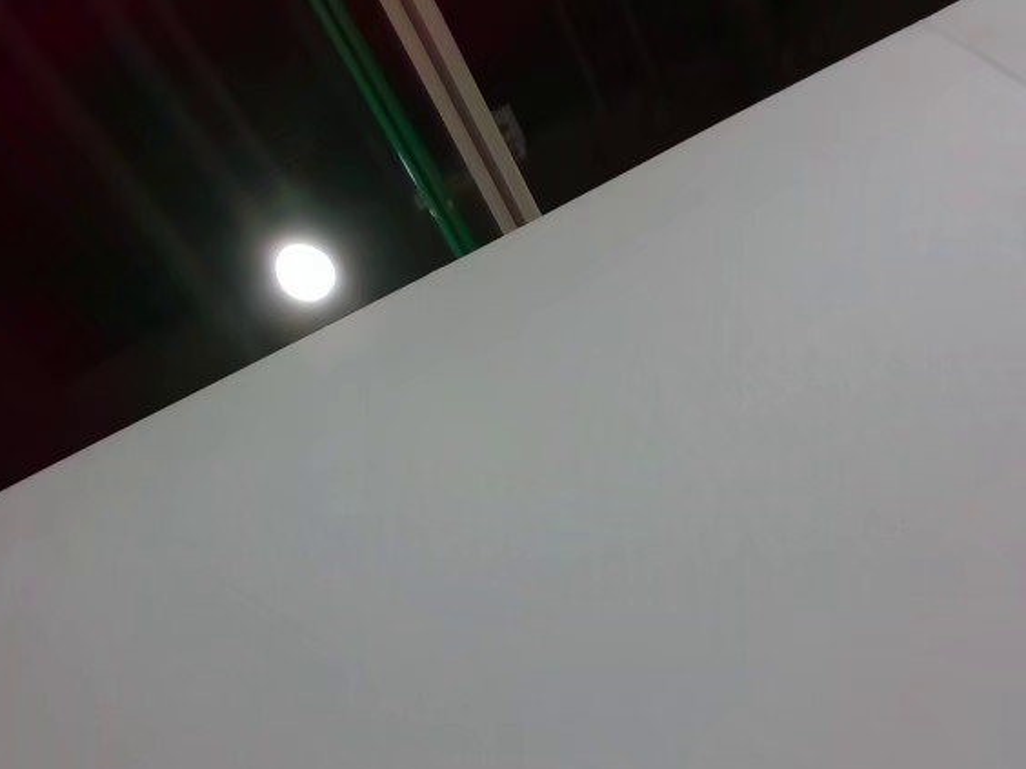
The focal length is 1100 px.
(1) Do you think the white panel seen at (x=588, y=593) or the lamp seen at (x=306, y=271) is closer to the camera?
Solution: the white panel
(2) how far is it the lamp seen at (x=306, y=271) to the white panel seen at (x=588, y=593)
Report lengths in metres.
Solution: ~3.23 m
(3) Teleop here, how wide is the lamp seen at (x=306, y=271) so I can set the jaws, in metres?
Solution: ~0.21 m
